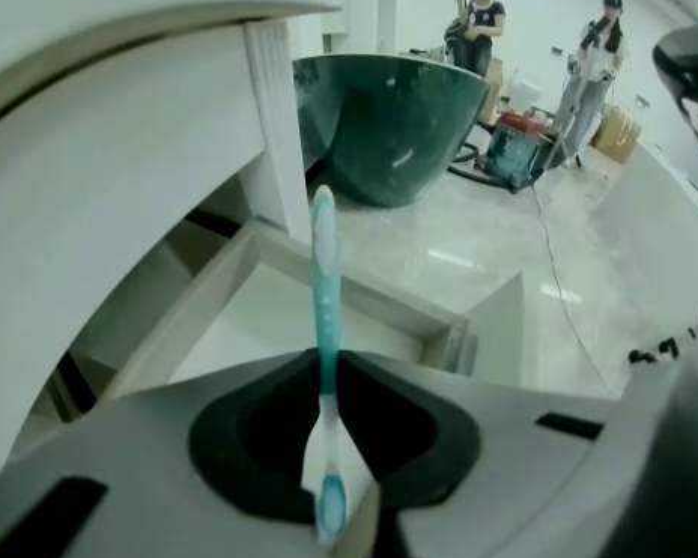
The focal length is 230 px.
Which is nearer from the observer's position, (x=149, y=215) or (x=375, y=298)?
(x=149, y=215)

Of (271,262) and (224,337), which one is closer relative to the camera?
(224,337)

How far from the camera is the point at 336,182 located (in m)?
1.042

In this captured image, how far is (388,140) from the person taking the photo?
0.620 m

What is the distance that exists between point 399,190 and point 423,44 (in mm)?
3171

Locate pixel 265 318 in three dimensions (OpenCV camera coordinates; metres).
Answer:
(-0.089, 0.044, 0.235)

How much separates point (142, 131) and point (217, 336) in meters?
0.203

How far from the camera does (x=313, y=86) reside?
0.493 m

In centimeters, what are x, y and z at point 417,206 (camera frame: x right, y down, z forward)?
(35.3, -35.9, 109.2)

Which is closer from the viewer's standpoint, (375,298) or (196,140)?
(196,140)

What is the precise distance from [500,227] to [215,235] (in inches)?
49.67

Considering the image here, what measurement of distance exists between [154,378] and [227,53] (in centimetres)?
26.5

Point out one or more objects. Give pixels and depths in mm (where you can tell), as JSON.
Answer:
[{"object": "toothbrush", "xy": [325, 263]}, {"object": "open drawer", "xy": [382, 300], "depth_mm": 214}]

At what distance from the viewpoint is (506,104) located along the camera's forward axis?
2.363 metres

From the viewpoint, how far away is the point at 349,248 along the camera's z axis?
3.077ft

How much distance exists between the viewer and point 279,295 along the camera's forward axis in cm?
24.9

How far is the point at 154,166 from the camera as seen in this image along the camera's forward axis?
0.079 metres

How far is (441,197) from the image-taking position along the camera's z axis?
1.139m
